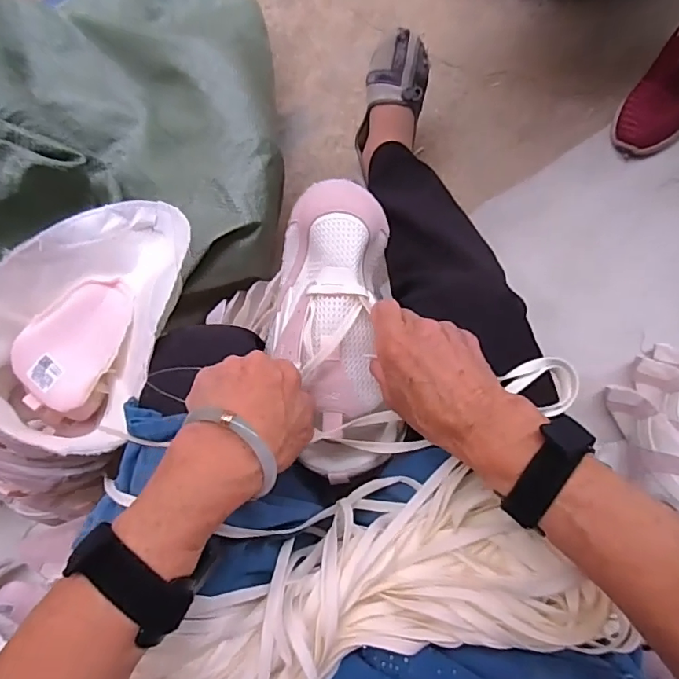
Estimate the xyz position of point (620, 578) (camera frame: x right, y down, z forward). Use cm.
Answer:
(14.2, 12.0, 25.5)

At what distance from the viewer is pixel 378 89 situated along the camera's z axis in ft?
2.167

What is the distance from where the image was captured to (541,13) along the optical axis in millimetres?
788

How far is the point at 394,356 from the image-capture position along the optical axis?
12.92 inches

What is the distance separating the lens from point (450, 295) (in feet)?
1.414

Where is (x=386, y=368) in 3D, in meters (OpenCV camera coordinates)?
(0.031, 0.019, 0.336)

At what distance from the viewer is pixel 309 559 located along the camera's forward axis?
0.378 meters

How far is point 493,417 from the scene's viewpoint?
30.3cm

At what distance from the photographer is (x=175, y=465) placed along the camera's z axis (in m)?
0.284

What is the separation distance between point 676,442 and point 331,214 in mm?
445

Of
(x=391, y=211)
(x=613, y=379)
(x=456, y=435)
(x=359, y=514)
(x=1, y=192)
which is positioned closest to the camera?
(x=456, y=435)

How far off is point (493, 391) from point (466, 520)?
0.098 m

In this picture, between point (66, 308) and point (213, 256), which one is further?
point (213, 256)

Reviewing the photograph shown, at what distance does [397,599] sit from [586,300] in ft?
1.811

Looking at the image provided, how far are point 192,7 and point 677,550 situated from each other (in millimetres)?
913

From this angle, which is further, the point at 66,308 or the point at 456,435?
the point at 66,308

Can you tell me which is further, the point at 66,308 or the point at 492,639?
the point at 66,308

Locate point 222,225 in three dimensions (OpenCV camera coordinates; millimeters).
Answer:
(-142, -138, 608)

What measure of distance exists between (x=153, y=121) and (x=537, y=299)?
594 millimetres

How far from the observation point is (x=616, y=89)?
74.8 centimetres

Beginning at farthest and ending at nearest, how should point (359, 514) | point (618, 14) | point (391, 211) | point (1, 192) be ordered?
point (618, 14) > point (1, 192) > point (391, 211) > point (359, 514)

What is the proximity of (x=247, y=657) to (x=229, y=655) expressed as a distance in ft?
0.039

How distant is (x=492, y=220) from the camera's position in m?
0.735
